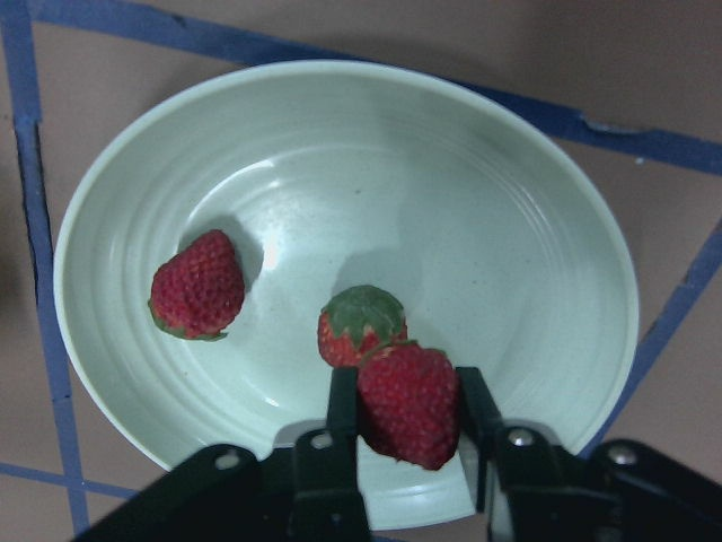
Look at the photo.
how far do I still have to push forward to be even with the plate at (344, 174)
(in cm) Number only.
2.1

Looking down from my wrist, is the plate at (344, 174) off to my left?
Yep.

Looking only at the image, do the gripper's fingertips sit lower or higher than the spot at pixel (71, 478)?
Higher.

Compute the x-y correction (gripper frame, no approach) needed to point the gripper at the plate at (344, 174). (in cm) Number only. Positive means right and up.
[-2.0, 6.6]

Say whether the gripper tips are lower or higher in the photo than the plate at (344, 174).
Lower.

